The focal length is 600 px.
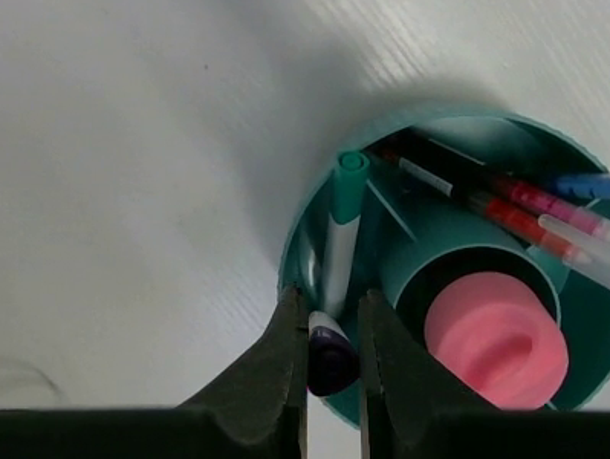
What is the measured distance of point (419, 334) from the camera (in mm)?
208

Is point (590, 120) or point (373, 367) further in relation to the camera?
point (590, 120)

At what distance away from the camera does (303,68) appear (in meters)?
0.31

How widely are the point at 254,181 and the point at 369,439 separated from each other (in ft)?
0.79

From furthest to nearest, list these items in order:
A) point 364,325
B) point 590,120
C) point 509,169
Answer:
point 590,120 → point 509,169 → point 364,325

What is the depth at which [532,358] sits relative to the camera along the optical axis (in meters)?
0.17

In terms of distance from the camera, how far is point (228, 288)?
1.132 feet

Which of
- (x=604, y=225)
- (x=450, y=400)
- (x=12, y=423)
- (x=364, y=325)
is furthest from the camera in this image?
(x=604, y=225)

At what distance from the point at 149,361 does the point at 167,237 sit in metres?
0.08

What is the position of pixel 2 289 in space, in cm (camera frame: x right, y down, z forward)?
(-17.1, 3.4, 35.3)

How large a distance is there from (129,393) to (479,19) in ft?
0.95

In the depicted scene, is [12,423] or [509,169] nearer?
[12,423]

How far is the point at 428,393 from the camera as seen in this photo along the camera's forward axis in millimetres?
84

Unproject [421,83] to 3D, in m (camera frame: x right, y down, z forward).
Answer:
(0.060, -0.075, 0.305)

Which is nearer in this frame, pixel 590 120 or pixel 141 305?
pixel 590 120

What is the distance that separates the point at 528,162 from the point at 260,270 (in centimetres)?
15.5

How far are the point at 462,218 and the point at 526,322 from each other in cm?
6.3

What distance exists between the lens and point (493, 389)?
0.17 metres

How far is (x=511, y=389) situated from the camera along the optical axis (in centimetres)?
17.4

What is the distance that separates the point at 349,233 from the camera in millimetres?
216

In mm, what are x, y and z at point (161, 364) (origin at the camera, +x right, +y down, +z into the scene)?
(-84, 79, 362)

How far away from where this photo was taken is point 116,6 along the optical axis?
0.998ft

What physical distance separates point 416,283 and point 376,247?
0.113 ft
